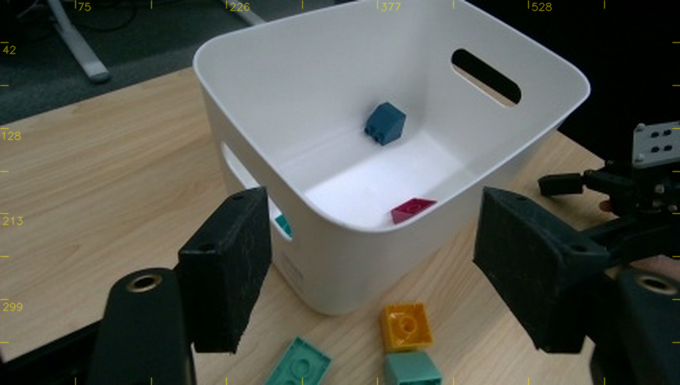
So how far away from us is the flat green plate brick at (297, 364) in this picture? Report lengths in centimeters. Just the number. 24.5
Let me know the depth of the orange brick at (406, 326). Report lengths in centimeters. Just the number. 26.9
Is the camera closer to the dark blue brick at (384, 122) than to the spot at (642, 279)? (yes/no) no
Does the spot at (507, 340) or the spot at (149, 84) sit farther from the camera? spot at (149, 84)
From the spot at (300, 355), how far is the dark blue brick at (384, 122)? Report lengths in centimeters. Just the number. 24.9
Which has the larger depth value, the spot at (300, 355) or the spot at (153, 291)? spot at (300, 355)
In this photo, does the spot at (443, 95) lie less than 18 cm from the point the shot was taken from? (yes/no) no
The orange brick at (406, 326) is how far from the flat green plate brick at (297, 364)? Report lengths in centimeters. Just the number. 8.7
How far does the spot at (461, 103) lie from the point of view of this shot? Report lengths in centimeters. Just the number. 36.5
